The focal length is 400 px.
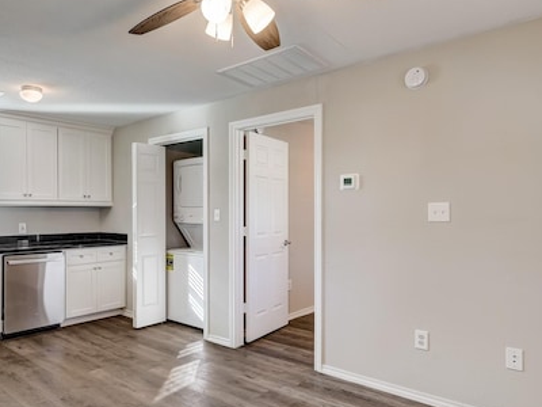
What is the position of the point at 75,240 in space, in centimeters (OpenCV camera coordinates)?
(-252, 48, 478)

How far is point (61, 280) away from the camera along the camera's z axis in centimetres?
396

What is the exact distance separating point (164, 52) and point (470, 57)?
6.32 feet

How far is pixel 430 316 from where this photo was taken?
2762 mm

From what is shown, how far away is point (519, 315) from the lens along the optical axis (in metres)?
2.51

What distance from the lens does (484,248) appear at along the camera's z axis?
2.61m

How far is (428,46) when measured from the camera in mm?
2775

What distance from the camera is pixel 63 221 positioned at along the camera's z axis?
15.4ft

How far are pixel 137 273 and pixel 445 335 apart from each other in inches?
113

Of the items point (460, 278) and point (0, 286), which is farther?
point (0, 286)

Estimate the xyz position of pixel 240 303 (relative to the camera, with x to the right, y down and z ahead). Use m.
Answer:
(-0.31, 0.94, 3.72)

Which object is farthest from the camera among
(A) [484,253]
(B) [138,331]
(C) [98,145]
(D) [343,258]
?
(C) [98,145]

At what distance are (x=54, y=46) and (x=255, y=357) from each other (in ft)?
9.35

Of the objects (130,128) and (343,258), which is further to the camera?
(130,128)

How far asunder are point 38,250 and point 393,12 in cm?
374

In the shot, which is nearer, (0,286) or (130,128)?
(0,286)

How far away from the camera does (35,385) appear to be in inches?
104

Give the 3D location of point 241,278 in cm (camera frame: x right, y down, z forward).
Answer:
(-29, 71, 373)

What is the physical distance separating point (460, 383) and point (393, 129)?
169 centimetres

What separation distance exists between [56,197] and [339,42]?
3456 mm

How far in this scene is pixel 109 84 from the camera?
3.20m

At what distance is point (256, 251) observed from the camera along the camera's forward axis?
390 centimetres

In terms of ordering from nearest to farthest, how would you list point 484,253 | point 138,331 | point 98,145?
1. point 484,253
2. point 138,331
3. point 98,145
